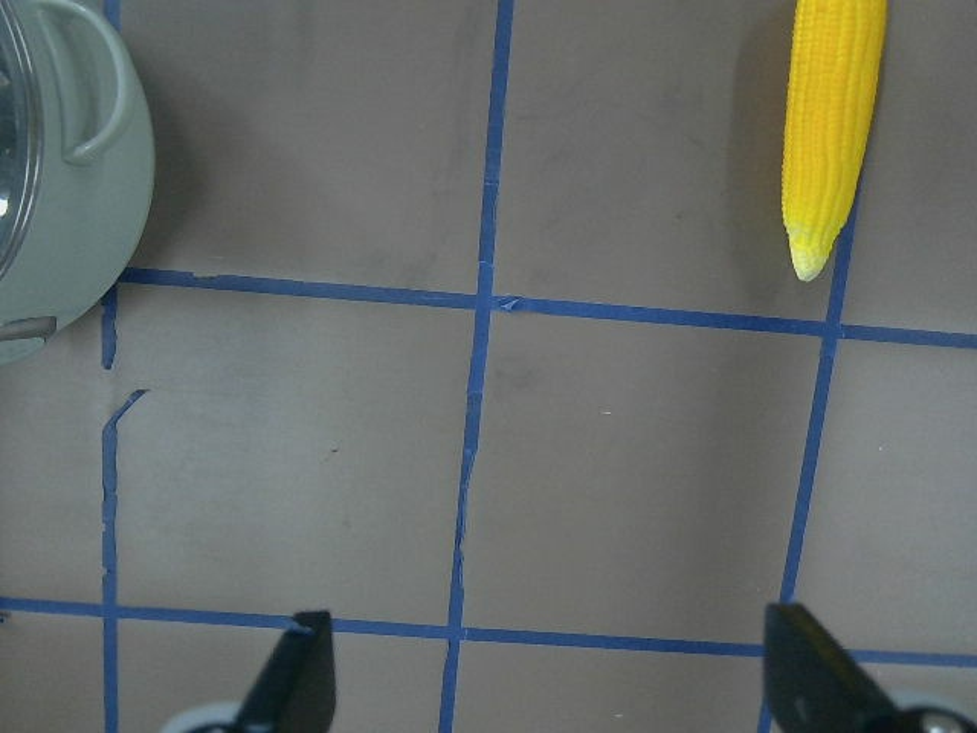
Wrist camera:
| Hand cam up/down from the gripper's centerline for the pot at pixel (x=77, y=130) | up |
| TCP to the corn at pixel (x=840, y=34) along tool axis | 27.2 cm |
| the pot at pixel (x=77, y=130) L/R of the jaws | left |
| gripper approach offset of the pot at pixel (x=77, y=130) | 18.3 cm |
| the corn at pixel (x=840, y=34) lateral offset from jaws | right 18.6 cm |
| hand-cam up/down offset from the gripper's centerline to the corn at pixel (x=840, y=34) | up 22.3 cm |
